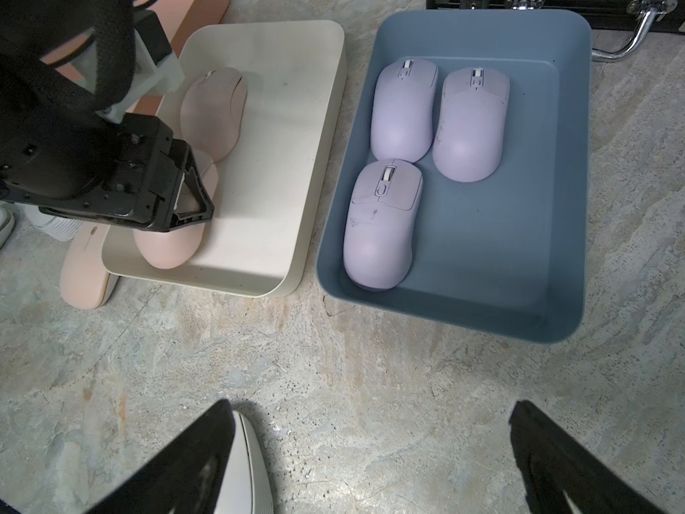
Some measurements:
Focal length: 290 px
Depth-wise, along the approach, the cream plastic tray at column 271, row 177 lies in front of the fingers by 242 mm.
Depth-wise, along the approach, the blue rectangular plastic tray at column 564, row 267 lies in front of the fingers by 129 mm.
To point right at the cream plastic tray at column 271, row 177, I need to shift 103 mm left and 20 mm up.
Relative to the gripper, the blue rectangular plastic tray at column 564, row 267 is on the right.
